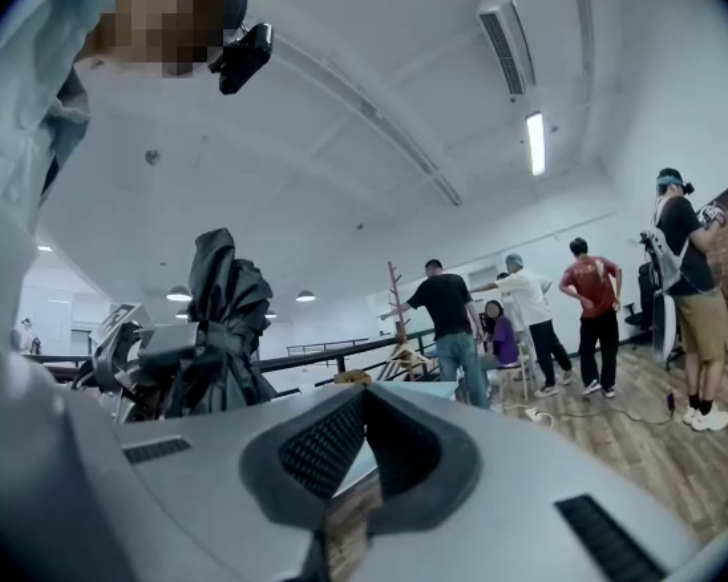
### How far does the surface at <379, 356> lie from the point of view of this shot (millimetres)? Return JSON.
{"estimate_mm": 4569}

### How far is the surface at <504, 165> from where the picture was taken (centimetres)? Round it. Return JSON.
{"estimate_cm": 290}

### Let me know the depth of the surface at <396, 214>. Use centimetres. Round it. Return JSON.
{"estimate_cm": 454}

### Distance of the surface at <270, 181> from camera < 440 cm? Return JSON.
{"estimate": true}

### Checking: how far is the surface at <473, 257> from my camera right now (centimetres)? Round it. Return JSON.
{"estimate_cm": 379}

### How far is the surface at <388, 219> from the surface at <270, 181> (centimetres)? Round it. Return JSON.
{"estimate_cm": 288}

